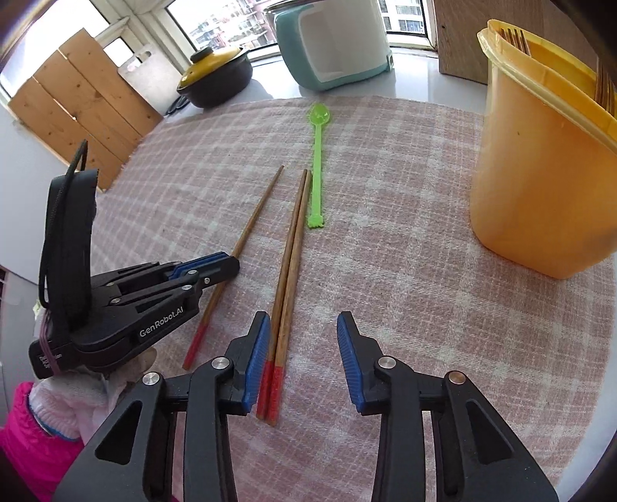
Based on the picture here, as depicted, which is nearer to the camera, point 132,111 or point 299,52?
point 299,52

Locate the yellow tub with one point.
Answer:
[540, 166]

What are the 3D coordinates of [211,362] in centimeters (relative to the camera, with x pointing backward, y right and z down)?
(-7.5, -3.3, 3.8)

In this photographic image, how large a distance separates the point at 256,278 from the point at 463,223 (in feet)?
0.57

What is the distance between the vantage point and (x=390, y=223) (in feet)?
0.57

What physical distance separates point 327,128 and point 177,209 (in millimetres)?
212

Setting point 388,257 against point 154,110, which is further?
point 154,110

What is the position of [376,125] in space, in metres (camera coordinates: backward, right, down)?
(-0.219, 0.078, -0.141)

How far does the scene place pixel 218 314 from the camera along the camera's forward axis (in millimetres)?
194

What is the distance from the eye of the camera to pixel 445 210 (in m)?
0.16

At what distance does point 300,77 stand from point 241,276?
0.25 meters

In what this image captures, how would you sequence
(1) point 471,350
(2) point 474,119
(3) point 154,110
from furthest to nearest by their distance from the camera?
(3) point 154,110 → (2) point 474,119 → (1) point 471,350

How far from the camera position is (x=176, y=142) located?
1.208 ft

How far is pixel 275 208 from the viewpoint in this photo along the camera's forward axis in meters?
0.22

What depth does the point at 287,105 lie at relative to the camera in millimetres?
288

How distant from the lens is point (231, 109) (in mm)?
342

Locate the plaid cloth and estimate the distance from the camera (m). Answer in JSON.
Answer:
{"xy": [385, 270], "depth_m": 0.163}

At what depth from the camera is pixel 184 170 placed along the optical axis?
0.31 metres

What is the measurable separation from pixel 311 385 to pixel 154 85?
2.505 ft
